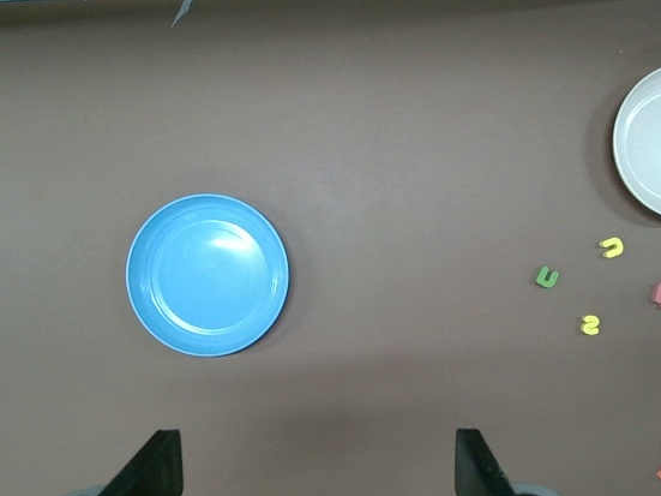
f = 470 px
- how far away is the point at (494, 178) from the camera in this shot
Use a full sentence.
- The camera sees the point at (494, 178) at a depth of 587 millimetres.
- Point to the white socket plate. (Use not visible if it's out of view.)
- not visible
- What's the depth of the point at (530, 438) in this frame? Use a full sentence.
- The depth of the point at (530, 438) is 576 millimetres.
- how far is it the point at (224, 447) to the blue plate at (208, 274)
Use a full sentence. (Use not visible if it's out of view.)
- Taking depth into account, the point at (224, 447) and the blue plate at (208, 274) are 221 millimetres apart.
